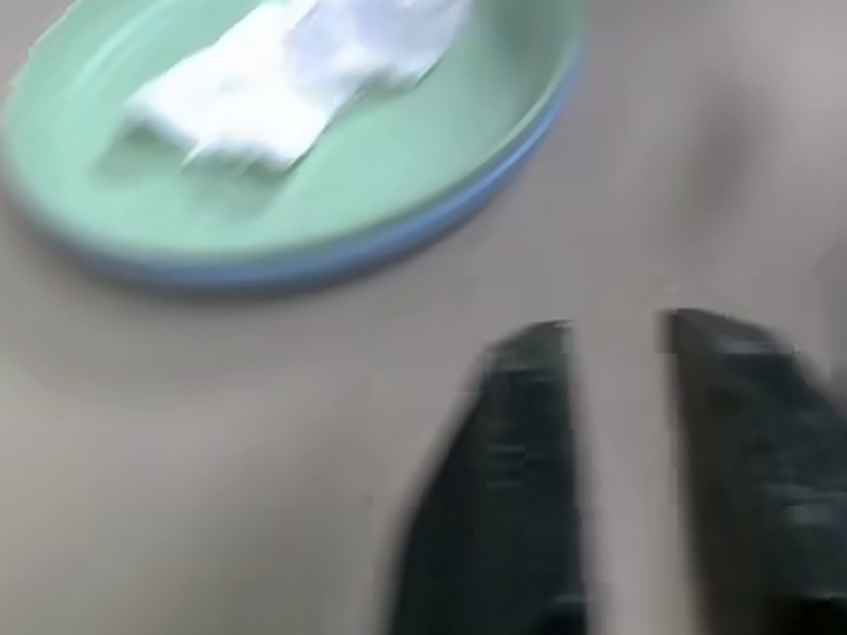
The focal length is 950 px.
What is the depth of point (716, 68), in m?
0.318
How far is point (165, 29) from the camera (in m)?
0.340
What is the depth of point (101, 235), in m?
0.264
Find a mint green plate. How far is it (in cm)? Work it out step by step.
Position in the image: (108, 189)
Edges: (2, 150), (580, 26)
Size in the image = sqrt((580 - 2)**2 + (150 - 26)**2) = 591 px
Actual size ~ 18.3 cm
Distance = focal length * actual size / size in the image = 950 * 18.3 / 591 = 29.4 cm
